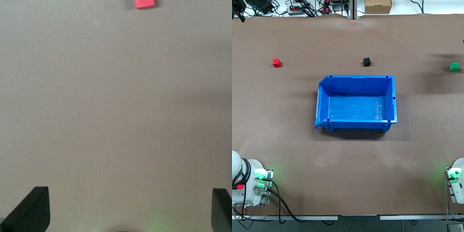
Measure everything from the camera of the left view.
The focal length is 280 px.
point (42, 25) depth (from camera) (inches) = 22.1
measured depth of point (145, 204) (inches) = 26.2
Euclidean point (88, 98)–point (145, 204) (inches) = 11.3
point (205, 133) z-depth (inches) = 23.1
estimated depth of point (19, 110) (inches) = 24.8
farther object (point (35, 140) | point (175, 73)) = point (35, 140)
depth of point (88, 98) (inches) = 23.6
